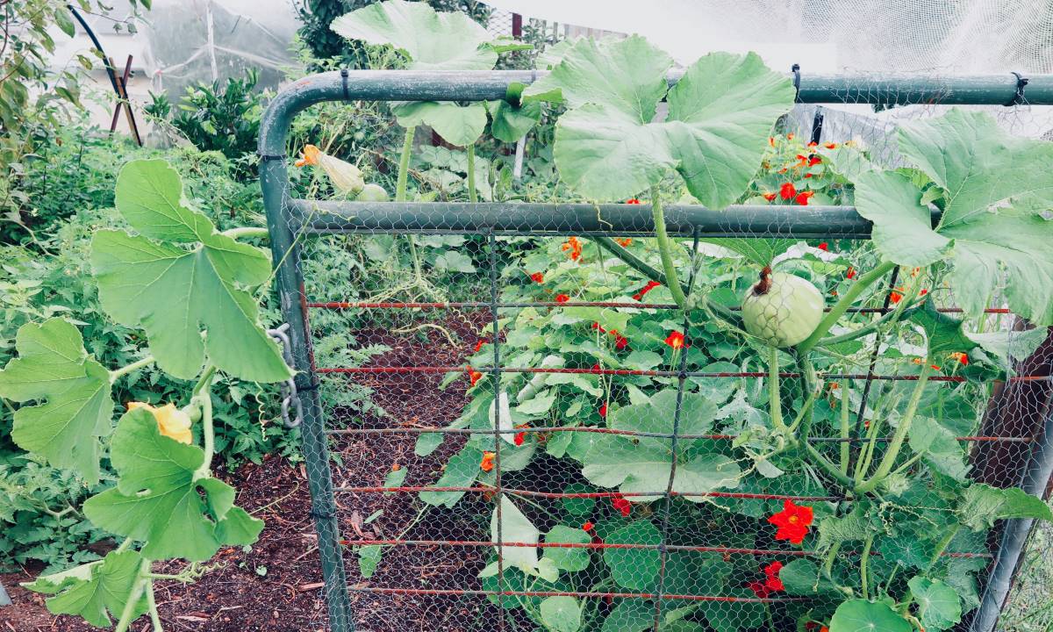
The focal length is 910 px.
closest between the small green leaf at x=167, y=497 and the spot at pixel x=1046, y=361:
the small green leaf at x=167, y=497
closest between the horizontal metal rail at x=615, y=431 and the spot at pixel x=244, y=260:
the spot at pixel x=244, y=260
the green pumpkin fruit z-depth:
111.3 cm
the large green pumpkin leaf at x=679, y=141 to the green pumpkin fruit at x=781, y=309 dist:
25.8 cm
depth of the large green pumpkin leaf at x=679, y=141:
100.0 cm
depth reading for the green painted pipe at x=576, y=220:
112.7 cm
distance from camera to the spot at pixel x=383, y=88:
108.3 cm
